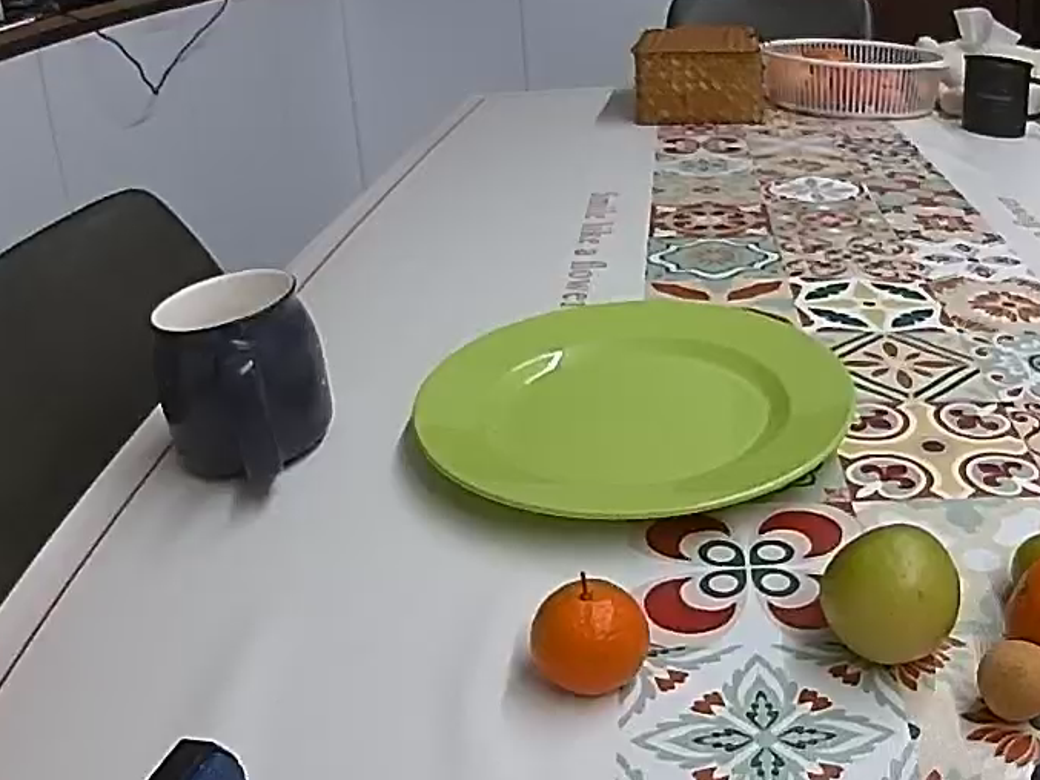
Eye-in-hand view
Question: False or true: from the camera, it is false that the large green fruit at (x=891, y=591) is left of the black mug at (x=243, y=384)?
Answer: true

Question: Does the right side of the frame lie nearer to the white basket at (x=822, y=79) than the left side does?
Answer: yes

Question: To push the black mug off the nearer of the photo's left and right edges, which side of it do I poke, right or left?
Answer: right

